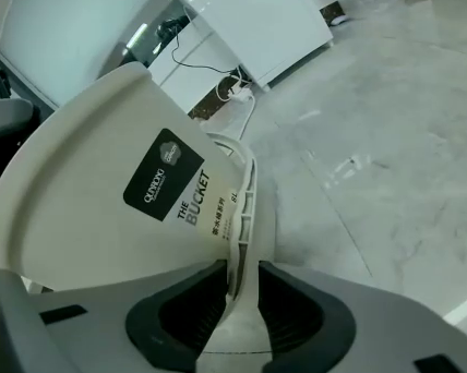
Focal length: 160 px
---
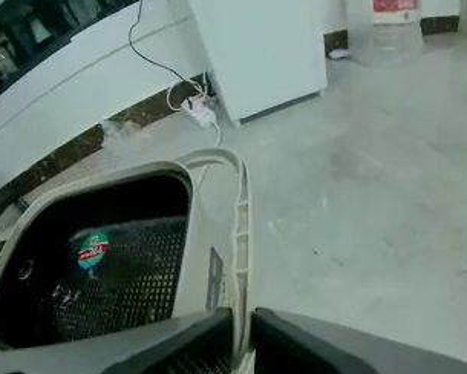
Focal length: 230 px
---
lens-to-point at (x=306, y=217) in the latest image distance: 39.5 cm.
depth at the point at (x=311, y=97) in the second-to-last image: 32.0 cm.
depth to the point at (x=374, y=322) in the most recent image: 25.3 cm.
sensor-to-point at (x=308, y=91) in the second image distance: 61.6 cm.
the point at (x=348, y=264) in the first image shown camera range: 13.5 cm.
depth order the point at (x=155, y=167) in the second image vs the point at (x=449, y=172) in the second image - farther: The point at (x=449, y=172) in the second image.
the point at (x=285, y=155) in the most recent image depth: 51.5 cm.
